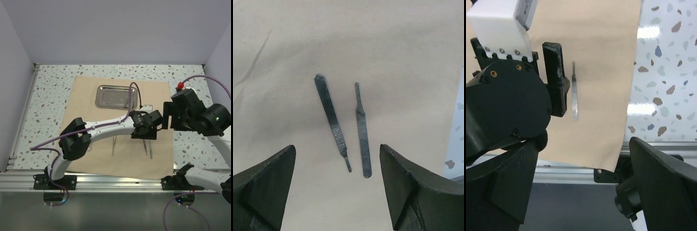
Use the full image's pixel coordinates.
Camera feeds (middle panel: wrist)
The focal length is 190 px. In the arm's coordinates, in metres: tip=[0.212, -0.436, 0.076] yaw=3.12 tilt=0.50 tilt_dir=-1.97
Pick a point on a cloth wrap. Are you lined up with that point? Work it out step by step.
Cloth wrap: pixel (263, 43)
Going straight down, the gripper lands at: (329, 120)
Offset right in the picture ≈ -0.055 m
Offset up in the picture ≈ 0.076 m
Picture right, in the arm's axes = (cos(yaw), sin(yaw)) = (cos(3.12), sin(3.12)) = (-1.000, 0.022)
Picture up, in the arm's axes = (-sin(yaw), cos(yaw)) = (-0.022, -1.000)
Move = offset right * picture right + offset up * picture up = -0.055 * (-1.000, 0.022) + 0.076 * (-0.022, -1.000) = (0.053, -0.077) m
New position = tip + move = (0.212, -0.436) + (0.053, -0.077) = (0.265, -0.513) m
Length of the move = sqrt(0.053^2 + (-0.077)^2) = 0.093 m
Lined up (within 0.02 m)? 0.093 >= 0.02, so no
